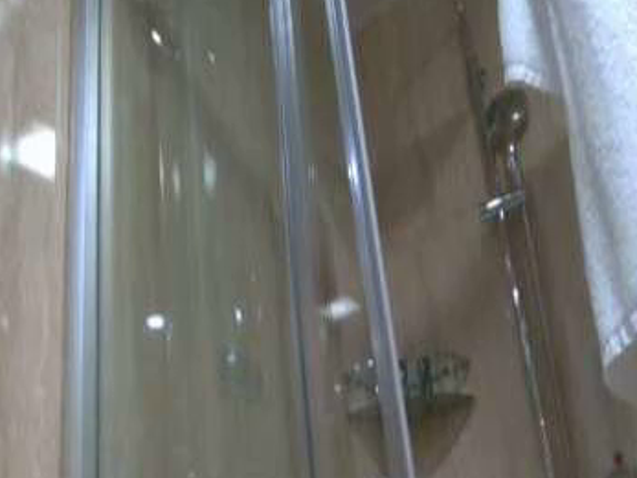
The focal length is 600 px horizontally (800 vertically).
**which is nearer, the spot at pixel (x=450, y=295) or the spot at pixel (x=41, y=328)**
The spot at pixel (x=41, y=328).

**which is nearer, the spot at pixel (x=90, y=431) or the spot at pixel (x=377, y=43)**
The spot at pixel (x=90, y=431).

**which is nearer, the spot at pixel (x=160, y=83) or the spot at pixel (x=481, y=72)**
The spot at pixel (x=160, y=83).

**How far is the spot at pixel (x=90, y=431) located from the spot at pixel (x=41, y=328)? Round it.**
12 centimeters.

